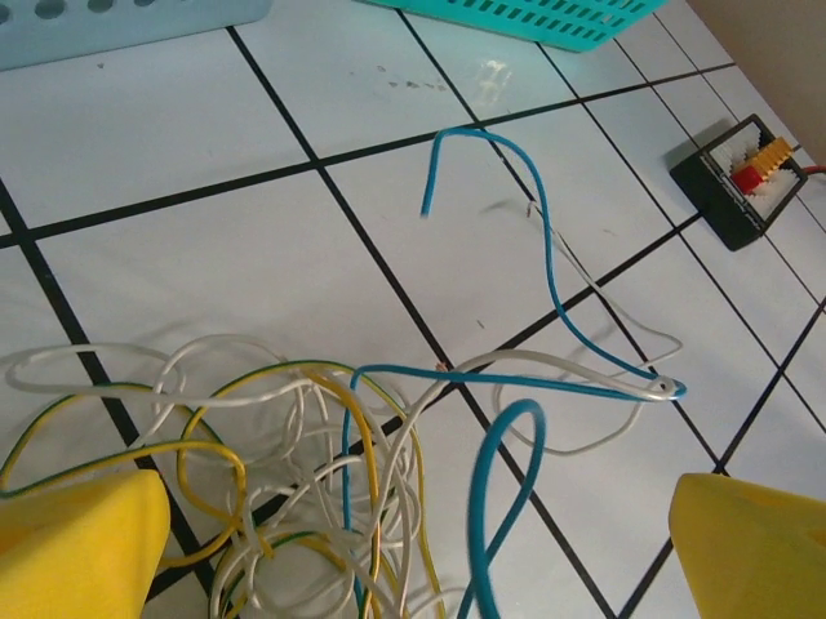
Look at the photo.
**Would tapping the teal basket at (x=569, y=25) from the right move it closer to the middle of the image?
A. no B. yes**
B

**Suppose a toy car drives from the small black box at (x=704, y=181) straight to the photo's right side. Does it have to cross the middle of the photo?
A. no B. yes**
A

